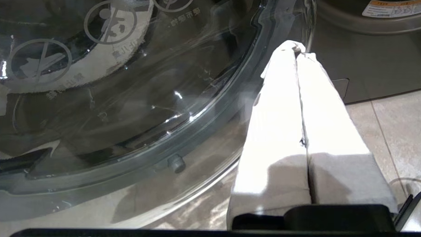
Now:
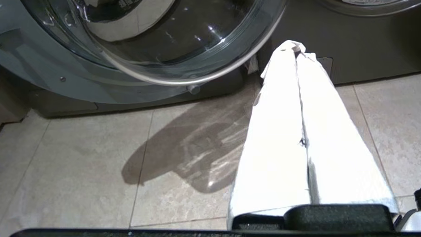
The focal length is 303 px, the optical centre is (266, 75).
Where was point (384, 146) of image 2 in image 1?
[410, 180]
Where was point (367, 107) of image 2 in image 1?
[389, 129]
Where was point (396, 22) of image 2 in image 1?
out of view
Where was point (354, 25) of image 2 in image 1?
[376, 43]
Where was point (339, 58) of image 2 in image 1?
[356, 77]
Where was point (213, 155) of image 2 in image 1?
[213, 199]
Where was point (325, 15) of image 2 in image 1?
[341, 34]
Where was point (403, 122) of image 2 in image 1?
out of view
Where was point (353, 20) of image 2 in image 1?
[375, 38]
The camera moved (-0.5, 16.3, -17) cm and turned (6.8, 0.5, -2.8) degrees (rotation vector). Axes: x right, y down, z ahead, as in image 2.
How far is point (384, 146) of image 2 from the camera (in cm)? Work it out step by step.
Match in image 1: (410, 180)
Lens distortion: small
Without the rotation = (410, 180) rotated by (-6.8, -0.5, 2.8) degrees = (408, 229)
Shift in y = 229 − 146 = 83 px
Pixels from centre = 229 − 75 = 154 px
Depth = (focal length × move down − pixels from centre × move ahead) ÷ shift = (303 × 16.3 − 154 × (-17)) ÷ 83 = (4938.9 − (-2618)) ÷ 83 = 7556.9 ÷ 83 = 91.0 cm
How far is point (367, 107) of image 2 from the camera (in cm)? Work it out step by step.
Match in image 1: (389, 129)
Lens distortion: small
Without the rotation = (389, 129) rotated by (-6.8, -0.5, 2.8) degrees = (386, 173)
Shift in y = 173 − 107 = 66 px
Pixels from centre = 173 − 75 = 98 px
Depth = (focal length × move down − pixels from centre × move ahead) ÷ shift = (303 × 16.3 − 98 × (-17)) ÷ 66 = (4938.9 − (-1666)) ÷ 66 = 6604.9 ÷ 66 = 100.1 cm
